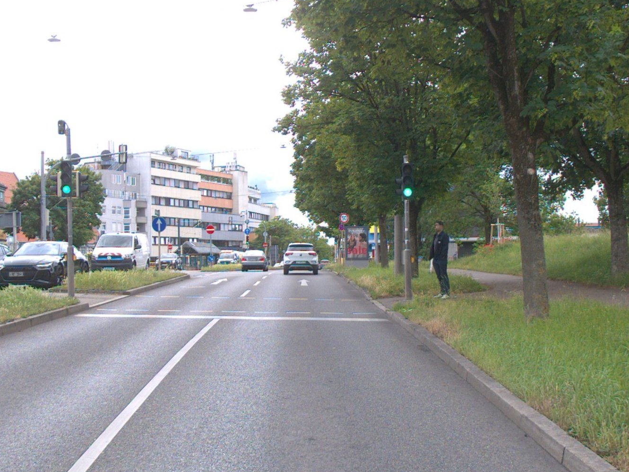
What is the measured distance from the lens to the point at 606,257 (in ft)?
79.7

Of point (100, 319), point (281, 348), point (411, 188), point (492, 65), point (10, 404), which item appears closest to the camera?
point (10, 404)

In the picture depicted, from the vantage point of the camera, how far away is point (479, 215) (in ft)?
163

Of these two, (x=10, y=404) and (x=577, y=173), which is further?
(x=577, y=173)

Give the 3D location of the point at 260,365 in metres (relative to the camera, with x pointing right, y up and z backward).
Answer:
(-0.66, -1.50, -9.22)

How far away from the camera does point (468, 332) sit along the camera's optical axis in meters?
10.3

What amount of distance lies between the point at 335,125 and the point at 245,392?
1490 centimetres

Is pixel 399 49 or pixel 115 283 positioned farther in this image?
pixel 115 283

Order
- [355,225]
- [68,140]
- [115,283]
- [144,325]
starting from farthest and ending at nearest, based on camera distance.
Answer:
[355,225] → [115,283] → [68,140] → [144,325]

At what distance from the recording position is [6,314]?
1235 centimetres

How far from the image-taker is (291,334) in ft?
40.2

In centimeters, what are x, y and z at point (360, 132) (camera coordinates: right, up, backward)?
(150, 325, -2526)

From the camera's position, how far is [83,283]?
2092 cm

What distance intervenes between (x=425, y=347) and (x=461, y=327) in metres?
0.86

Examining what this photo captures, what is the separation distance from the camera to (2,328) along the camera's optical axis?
38.3 ft

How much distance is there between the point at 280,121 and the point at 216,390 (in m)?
16.8

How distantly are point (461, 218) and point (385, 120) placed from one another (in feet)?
87.0

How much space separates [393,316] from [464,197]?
3959 centimetres

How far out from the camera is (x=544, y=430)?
595cm

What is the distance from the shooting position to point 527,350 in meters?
8.24

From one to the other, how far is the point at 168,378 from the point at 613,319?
5.74 meters

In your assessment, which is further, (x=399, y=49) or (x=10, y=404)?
(x=399, y=49)

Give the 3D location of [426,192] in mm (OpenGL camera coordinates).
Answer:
(3406, 1280, -23502)
